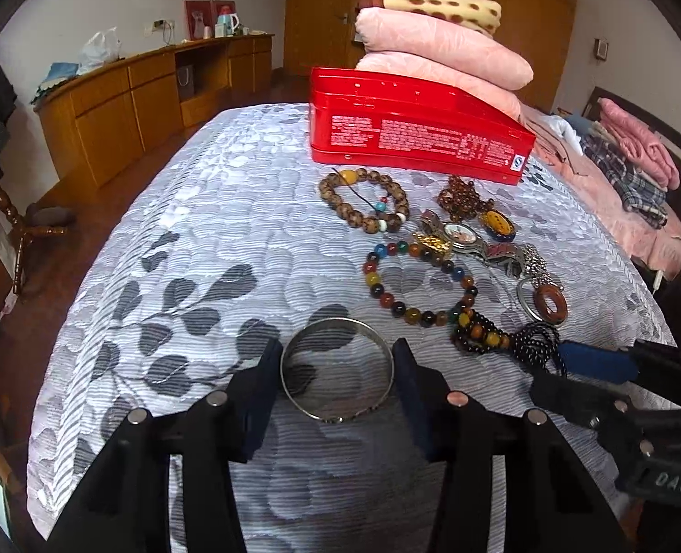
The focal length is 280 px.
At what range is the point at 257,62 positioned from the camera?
6.361 feet

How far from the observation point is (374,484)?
3.42 inches

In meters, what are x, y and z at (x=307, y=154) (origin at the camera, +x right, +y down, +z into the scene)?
(-0.033, -0.120, 0.259)

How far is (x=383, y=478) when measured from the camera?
8.9 cm

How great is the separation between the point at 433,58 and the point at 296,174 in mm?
892

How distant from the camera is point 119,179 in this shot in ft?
3.45

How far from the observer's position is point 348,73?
35.2cm

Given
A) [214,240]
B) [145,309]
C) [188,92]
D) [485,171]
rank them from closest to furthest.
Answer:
[145,309]
[214,240]
[485,171]
[188,92]

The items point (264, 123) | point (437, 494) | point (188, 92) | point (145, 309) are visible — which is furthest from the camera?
point (188, 92)

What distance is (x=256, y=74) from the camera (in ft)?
6.63

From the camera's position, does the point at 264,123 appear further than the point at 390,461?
Yes

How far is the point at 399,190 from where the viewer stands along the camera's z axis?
210mm

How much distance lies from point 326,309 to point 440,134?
0.20 m

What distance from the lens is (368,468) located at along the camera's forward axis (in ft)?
0.30

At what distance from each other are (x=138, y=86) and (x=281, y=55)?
296.6 centimetres

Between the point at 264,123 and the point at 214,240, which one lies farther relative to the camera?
the point at 264,123

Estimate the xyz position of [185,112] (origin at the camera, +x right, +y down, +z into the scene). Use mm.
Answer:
(-1004, -1071, 1388)

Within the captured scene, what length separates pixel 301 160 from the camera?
24.9 cm

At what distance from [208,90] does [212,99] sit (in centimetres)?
12.1

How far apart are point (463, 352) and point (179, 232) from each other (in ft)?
0.63

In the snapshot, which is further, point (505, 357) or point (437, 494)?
point (505, 357)

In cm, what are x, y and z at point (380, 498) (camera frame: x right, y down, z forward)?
(1.6, 8.5, 8.3)

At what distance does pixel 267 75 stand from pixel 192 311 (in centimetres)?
297.1
